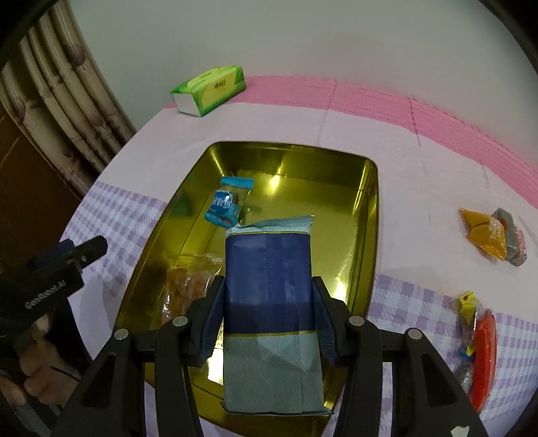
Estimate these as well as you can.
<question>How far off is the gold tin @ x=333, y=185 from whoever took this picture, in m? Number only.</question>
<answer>0.210</answer>
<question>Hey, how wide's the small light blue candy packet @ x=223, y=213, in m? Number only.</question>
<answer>0.030</answer>
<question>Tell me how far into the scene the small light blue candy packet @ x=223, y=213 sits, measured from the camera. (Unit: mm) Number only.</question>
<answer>195</answer>
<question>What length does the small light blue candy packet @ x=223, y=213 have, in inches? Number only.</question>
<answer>2.1</answer>
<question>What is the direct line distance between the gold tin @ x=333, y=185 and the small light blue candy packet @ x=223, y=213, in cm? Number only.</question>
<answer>11.8</answer>
